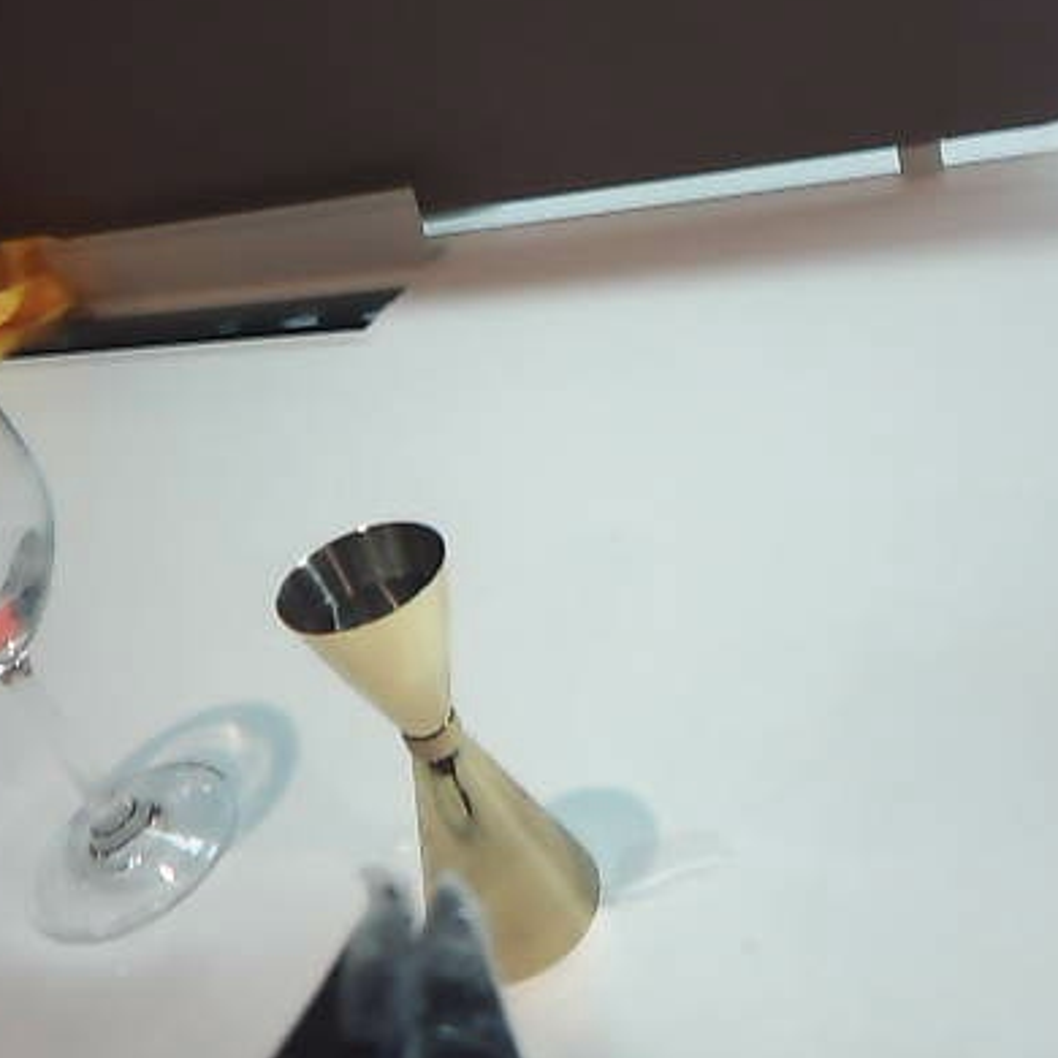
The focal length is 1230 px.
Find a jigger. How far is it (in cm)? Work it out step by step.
Position in the image: (364, 598)
Endpoints: (339, 537), (563, 953)
Size in pixels = √((563 − 339)² + (953 − 537)²) = 472 px
Physical size ≈ 13.0 cm
Depth = focal length × physical size / size in pixels = 1230 × 13.0 / 472 = 33.9 cm
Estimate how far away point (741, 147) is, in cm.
72.8
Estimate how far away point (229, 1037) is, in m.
0.350
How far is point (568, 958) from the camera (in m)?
0.337
